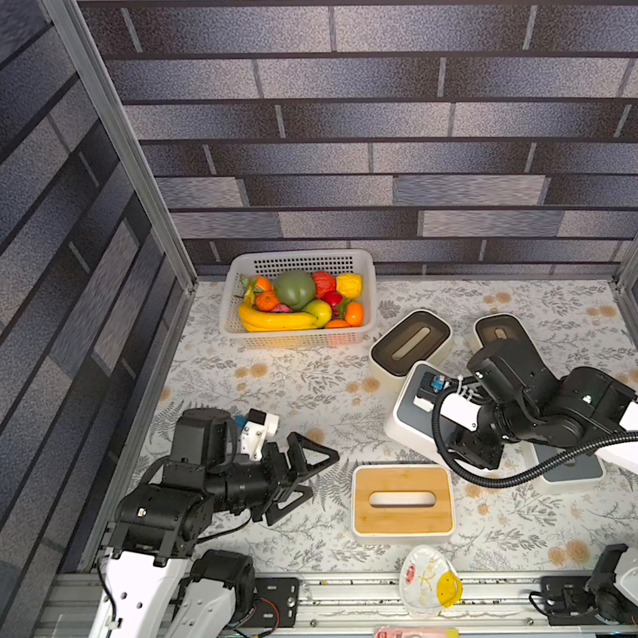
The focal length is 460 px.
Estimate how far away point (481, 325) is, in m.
1.046
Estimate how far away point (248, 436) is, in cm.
66.0
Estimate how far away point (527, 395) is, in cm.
51.2
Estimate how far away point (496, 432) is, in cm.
58.1
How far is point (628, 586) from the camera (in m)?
0.620
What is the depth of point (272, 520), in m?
0.640
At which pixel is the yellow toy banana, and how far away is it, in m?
(253, 321), 1.020 m
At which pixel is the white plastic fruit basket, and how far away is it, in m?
(273, 297), 1.100 m
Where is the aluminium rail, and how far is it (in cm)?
(488, 593), 78.1 cm
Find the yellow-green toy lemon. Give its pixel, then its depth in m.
(319, 308), 1.061 m
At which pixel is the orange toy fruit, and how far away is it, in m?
(354, 313), 1.085 m
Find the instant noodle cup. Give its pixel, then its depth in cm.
(430, 586), 69.1 cm
